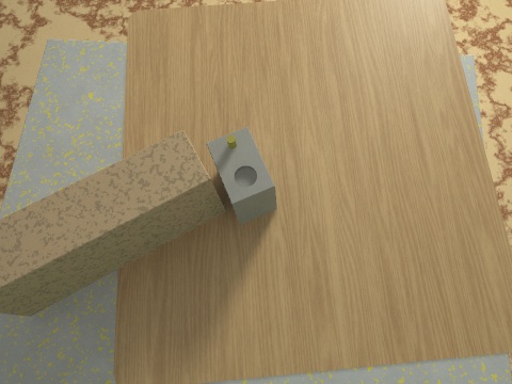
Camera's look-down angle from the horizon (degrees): 70
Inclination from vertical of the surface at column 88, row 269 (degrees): 0
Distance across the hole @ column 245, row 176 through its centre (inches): 1
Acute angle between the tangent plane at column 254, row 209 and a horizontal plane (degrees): 90
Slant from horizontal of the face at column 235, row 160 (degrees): 0
